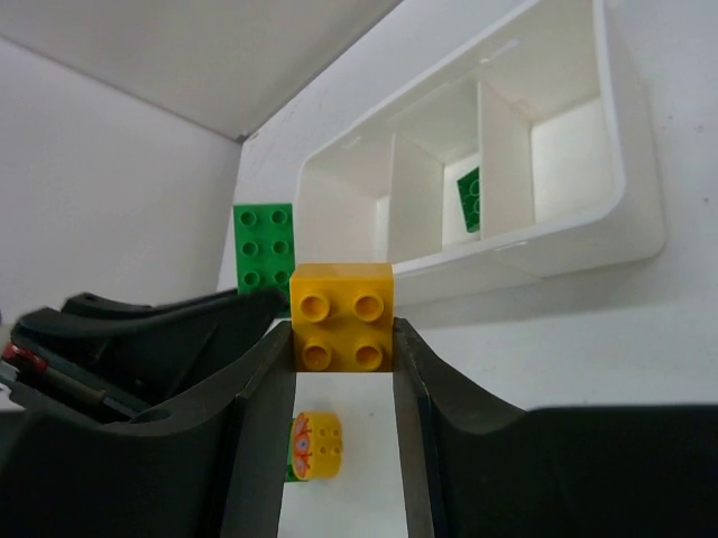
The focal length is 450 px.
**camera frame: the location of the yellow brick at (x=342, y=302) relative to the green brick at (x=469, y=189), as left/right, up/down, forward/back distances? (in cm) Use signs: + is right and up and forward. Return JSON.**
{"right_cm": -8.8, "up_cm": -7.1, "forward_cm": -20.3}

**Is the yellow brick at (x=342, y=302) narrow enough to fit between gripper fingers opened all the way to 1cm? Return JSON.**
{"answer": false}

